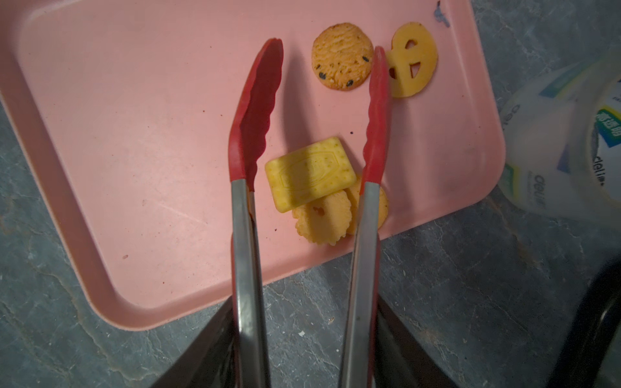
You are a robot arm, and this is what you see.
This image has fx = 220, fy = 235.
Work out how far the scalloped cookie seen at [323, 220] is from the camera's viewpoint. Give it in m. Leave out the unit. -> 0.147
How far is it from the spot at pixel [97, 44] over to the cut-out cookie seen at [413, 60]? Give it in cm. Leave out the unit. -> 21.6
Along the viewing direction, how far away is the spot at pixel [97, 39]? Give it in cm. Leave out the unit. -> 14.7
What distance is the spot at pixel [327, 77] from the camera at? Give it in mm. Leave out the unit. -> 149
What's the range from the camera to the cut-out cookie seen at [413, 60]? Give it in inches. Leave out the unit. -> 5.9
